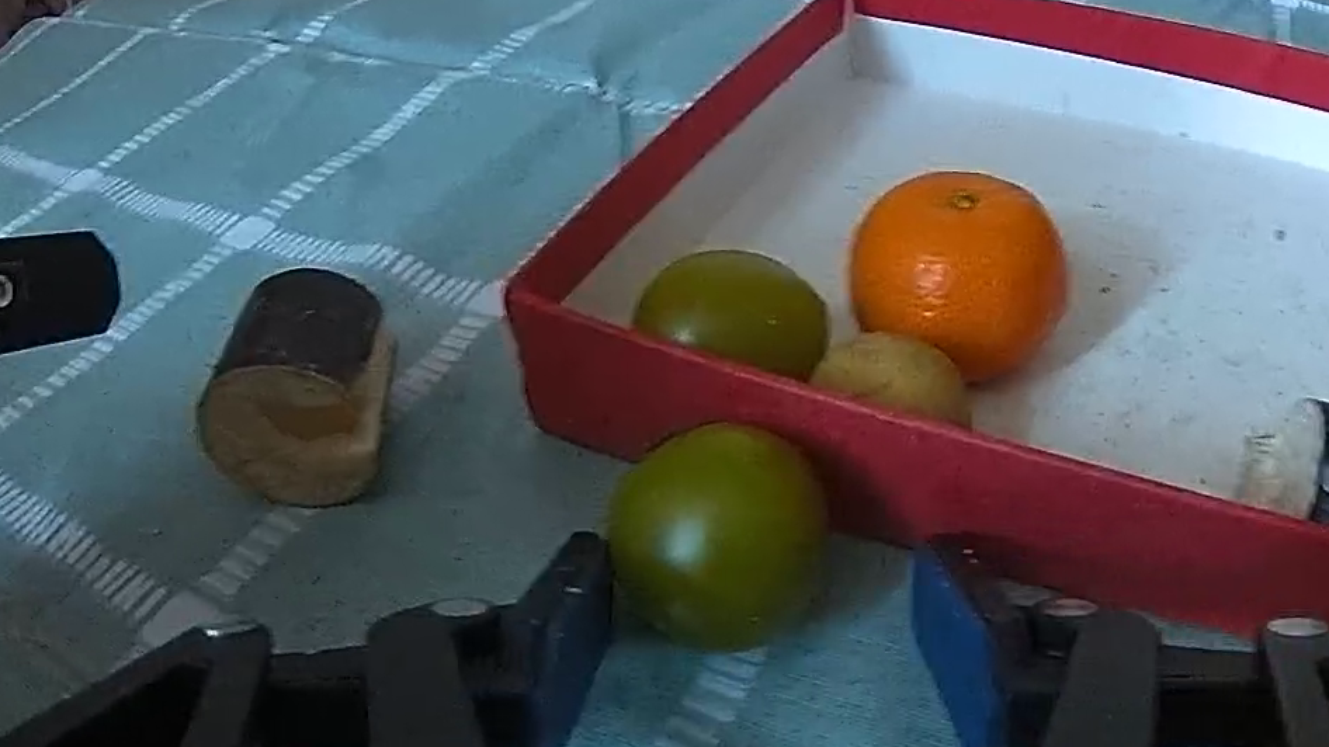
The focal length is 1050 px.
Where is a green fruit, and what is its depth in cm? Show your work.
Pixel: (721, 516)
Edges: (717, 424), (717, 648)
Span in pixels = 648 - 424 = 224 px
Actual span ~ 3.2 cm
Depth = focal length * actual span / span in pixels = 1050 * 3.2 / 224 = 15.0 cm
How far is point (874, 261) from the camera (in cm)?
18.7
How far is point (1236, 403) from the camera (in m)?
0.192
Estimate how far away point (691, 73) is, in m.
0.322
